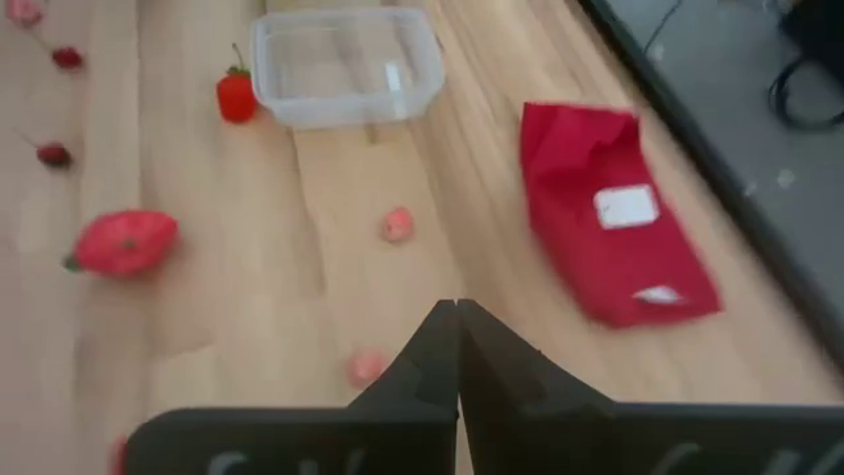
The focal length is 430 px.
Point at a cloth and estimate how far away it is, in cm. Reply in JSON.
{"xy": [631, 271], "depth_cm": 36.4}
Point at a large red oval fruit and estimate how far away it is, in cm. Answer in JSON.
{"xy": [127, 239], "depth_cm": 30.9}
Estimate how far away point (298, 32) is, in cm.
43.1
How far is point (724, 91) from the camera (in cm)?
174.4
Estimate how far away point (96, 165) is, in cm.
38.4
